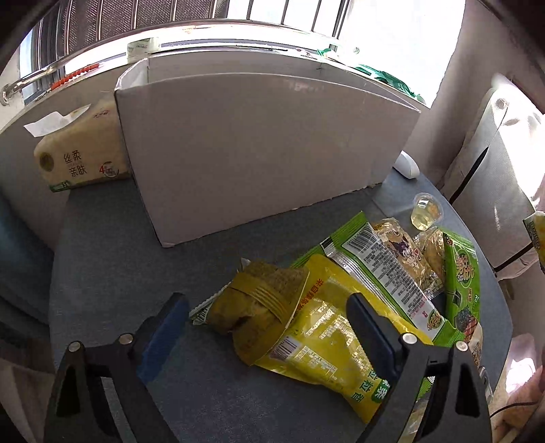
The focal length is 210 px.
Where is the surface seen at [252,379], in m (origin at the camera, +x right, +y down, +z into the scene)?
(-0.010, 0.087, 0.106)

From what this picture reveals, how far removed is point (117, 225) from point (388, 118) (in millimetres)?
267

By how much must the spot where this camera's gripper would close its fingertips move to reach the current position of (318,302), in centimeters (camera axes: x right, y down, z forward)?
(3.3, 0.9, 0.0)

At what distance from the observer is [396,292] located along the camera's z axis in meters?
0.126

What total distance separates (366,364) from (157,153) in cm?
16.4

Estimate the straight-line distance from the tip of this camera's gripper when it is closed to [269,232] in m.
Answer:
0.058

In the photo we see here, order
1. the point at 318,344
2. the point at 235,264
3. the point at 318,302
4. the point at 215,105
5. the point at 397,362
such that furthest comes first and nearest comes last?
1. the point at 235,264
2. the point at 318,302
3. the point at 318,344
4. the point at 215,105
5. the point at 397,362

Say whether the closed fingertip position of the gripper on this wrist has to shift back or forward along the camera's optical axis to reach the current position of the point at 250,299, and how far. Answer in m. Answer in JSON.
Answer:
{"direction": "back", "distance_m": 0.032}

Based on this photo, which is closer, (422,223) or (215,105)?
(215,105)

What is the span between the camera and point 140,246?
14.6cm

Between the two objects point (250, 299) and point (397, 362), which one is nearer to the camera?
point (397, 362)

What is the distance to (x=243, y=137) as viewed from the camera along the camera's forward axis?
0.359 feet

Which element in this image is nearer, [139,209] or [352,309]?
[352,309]

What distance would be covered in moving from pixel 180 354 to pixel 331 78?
40.5 centimetres

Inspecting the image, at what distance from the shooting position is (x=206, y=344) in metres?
0.115

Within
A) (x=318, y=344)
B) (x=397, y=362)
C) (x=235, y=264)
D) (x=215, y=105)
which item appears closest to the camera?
(x=397, y=362)

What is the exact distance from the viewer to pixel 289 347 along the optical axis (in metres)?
0.108

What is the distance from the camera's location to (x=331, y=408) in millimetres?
97

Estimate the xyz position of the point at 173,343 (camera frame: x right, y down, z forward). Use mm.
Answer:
(-46, 51, 83)

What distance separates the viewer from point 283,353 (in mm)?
106

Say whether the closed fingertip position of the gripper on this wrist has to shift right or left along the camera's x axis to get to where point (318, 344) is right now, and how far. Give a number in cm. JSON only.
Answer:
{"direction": "right", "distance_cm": 2.9}

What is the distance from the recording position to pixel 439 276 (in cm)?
15.4

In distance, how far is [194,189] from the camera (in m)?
0.124

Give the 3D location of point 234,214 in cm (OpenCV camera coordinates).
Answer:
(-2.7, -1.7, 16.1)

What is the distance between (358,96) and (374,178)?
14.3 centimetres

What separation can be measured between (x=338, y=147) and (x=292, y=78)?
0.080m
